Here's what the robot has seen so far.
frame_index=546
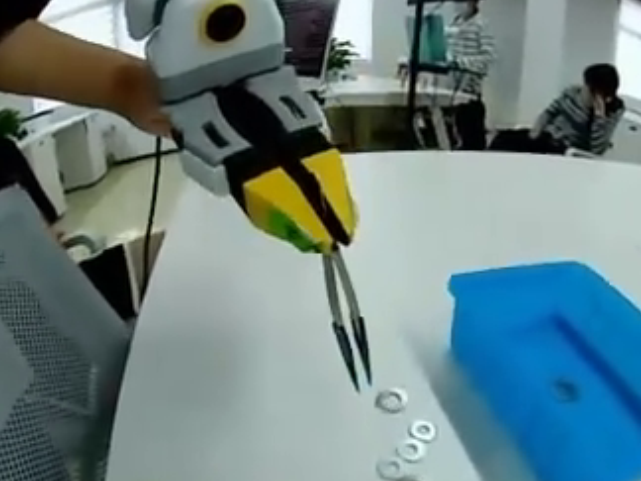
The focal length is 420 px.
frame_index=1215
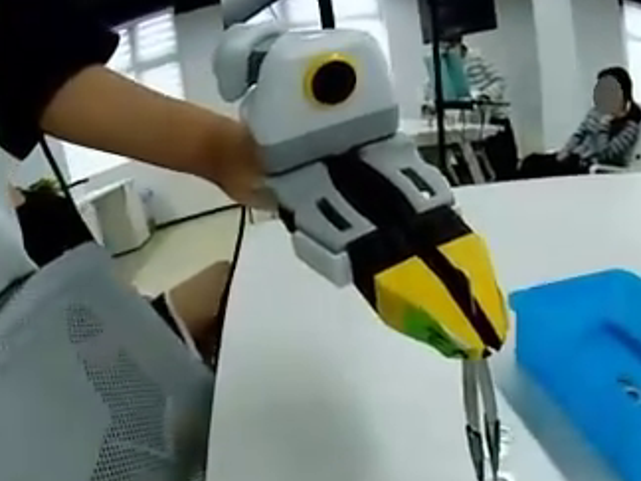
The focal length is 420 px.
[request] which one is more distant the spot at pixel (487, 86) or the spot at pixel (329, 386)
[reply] The spot at pixel (487, 86)
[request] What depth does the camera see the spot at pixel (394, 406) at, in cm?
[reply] 26.1 cm
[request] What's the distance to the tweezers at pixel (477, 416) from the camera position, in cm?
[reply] 15.5 cm
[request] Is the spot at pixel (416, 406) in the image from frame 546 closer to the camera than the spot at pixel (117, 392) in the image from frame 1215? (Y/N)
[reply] Y
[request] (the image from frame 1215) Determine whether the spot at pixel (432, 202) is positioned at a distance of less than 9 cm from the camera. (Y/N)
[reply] N
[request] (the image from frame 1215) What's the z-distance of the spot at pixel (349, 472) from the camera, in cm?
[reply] 21.4 cm
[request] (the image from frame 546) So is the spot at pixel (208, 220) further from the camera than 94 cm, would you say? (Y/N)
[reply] N
